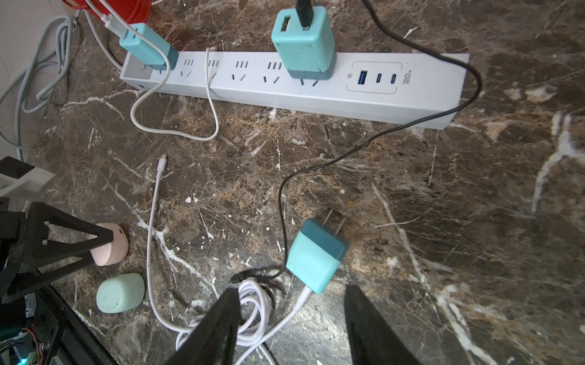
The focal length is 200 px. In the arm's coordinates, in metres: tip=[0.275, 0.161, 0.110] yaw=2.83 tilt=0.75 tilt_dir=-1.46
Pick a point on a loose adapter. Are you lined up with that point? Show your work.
Loose adapter: pixel (320, 253)
Where the gripper would land if it went straight down: (326, 269)
Error right in the image: about -0.005 m
Error up in the image: about 0.011 m
Image right, in the arm's axes = (cos(yaw), sin(yaw)) = (cos(2.83), sin(2.83)) = (-0.952, 0.307)
Image up, in the arm's axes = (-sin(yaw), cos(yaw)) = (-0.307, -0.952)
Move = error right * image right + error up * image up = -0.005 * (-0.952, 0.307) + 0.011 * (-0.307, -0.952) = (0.001, -0.012) m
Goal = tip + move = (0.275, 0.161) + (0.001, -0.012) = (0.276, 0.149) m
Length of the move = sqrt(0.001^2 + (-0.012)^2) = 0.012 m
Lined up (within 0.02 m)? 0.012 < 0.02, so yes
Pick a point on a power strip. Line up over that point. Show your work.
Power strip: pixel (317, 94)
Where the gripper would land if it went straight down: (326, 269)
Error right in the image: about -0.002 m
Error up in the image: about 0.140 m
Image right, in the arm's axes = (cos(yaw), sin(yaw)) = (cos(2.83), sin(2.83)) = (-0.952, 0.307)
Image up, in the arm's axes = (-sin(yaw), cos(yaw)) = (-0.307, -0.952)
Move = error right * image right + error up * image up = -0.002 * (-0.952, 0.307) + 0.140 * (-0.307, -0.952) = (-0.041, -0.134) m
Goal = tip + move = (0.275, 0.161) + (-0.041, -0.134) = (0.234, 0.027) m
Length of the move = sqrt((-0.041)^2 + (-0.134)^2) = 0.140 m
Lined up already (within 0.02 m)? 0.140 >= 0.02, so no
